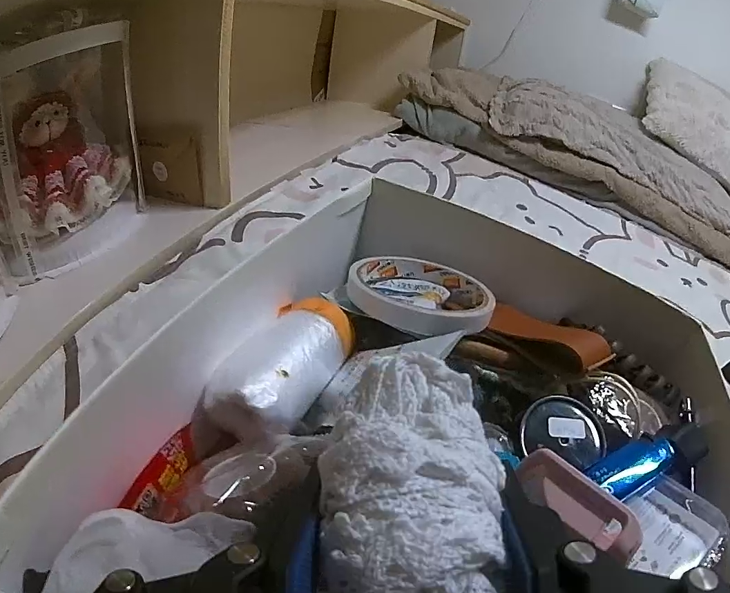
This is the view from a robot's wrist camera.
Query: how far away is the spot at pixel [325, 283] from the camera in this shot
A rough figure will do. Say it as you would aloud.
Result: Two hundred seventy millimetres
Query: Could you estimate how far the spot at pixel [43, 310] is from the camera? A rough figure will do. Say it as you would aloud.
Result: Two hundred seventy-eight millimetres
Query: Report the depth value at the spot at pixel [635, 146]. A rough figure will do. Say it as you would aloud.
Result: Seven hundred forty millimetres
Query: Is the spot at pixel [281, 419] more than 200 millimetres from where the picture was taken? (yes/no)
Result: No
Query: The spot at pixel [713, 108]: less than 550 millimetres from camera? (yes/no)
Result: No
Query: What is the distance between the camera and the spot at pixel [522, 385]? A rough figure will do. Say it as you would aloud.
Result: Two hundred four millimetres
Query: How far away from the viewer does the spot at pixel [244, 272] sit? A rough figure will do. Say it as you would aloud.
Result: One hundred seventy-nine millimetres
